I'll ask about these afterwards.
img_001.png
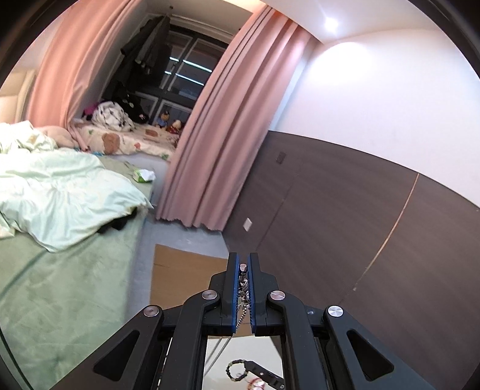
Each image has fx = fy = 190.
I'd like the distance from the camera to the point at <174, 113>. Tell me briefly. About 2.3 metres.
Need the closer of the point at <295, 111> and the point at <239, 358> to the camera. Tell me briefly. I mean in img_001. The point at <239, 358>, it seems.
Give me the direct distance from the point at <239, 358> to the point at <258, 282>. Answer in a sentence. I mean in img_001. It comes to 0.5 metres.
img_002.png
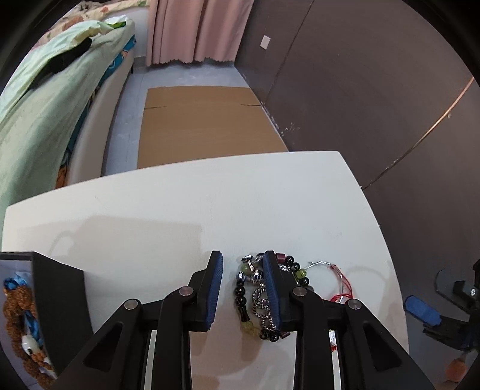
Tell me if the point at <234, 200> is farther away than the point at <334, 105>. no
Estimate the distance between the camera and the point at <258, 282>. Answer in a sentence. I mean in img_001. I'd estimate 0.1 metres.
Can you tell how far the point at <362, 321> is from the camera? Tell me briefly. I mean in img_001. About 0.5 metres from the camera.
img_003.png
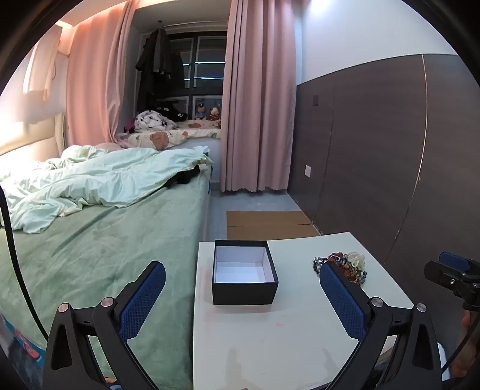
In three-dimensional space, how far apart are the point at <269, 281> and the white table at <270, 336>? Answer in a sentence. I'd say 0.1 metres.
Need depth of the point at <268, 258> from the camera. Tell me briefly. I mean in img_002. Depth: 0.1 metres.
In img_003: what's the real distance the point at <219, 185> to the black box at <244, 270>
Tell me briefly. 1.6 metres or so.
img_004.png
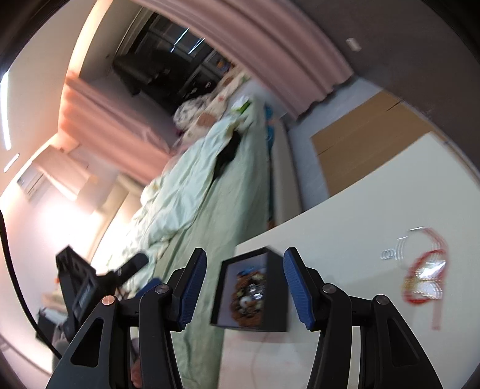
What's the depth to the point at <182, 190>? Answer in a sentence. It's about 0.9 metres away.
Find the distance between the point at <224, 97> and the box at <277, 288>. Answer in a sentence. I'd say 1.7 metres.
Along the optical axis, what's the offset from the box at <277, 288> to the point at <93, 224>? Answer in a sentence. The point at <93, 224> is 1.5 metres farther back.
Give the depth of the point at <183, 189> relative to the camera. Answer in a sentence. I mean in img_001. Its depth is about 1.6 metres.
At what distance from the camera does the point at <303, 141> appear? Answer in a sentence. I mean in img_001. The point at <303, 141> sits about 1.3 metres away.
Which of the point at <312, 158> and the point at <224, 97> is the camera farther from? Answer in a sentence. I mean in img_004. That's the point at <224, 97>.
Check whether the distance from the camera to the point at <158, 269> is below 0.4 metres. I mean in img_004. no
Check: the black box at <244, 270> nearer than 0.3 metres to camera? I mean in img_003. no
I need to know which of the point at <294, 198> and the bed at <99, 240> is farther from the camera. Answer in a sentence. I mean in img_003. That's the point at <294, 198>.
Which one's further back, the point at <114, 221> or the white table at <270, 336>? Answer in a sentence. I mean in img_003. The point at <114, 221> sits farther back.
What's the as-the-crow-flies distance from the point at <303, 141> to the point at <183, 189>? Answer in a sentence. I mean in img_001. My estimate is 1.1 metres.
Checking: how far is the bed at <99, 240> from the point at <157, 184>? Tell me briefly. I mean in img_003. About 0.4 metres, straight-line.
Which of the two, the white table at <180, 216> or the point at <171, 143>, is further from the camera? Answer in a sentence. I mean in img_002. The farther one is the point at <171, 143>.
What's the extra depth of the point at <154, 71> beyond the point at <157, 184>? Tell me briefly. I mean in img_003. Just about 0.8 metres.
